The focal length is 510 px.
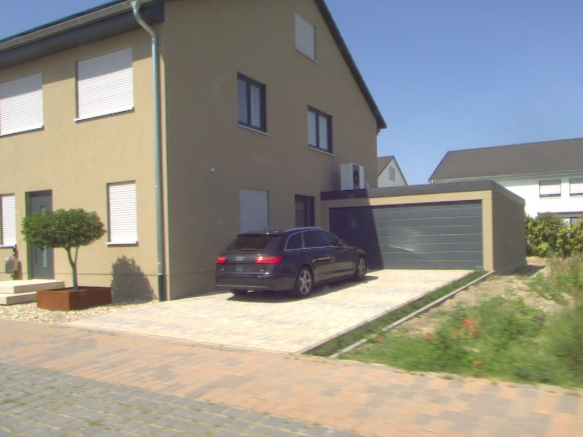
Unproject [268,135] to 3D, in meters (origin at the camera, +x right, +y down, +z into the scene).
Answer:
(-0.64, -2.24, 14.42)

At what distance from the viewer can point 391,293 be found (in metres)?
10.7

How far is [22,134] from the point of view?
13509 millimetres

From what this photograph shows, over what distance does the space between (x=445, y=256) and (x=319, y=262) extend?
5.70m

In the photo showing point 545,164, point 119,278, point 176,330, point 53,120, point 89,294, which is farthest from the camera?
point 545,164

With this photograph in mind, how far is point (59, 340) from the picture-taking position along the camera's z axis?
286 inches

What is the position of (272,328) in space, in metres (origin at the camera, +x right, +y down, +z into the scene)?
(-0.28, 1.62, 7.65)

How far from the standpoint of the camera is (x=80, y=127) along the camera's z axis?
487 inches

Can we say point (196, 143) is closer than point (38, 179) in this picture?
Yes

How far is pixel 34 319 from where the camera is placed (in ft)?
29.9

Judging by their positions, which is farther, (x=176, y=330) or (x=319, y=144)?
(x=319, y=144)

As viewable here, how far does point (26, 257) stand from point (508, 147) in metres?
43.3

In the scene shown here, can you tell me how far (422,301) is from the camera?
9.35 meters

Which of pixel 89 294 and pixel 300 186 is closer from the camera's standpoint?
pixel 89 294

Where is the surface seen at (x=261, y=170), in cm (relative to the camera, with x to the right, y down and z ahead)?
(-81, -125, 1407)

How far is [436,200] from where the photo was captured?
15.2 metres

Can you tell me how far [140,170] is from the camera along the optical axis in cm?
1133

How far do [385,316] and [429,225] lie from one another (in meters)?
7.96

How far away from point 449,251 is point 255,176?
6220 mm

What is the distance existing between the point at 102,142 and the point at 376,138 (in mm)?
12982

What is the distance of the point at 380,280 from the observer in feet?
42.7

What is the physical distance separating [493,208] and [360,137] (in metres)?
7.23

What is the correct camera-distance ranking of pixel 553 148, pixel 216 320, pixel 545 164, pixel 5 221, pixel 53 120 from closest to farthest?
pixel 216 320
pixel 53 120
pixel 5 221
pixel 545 164
pixel 553 148
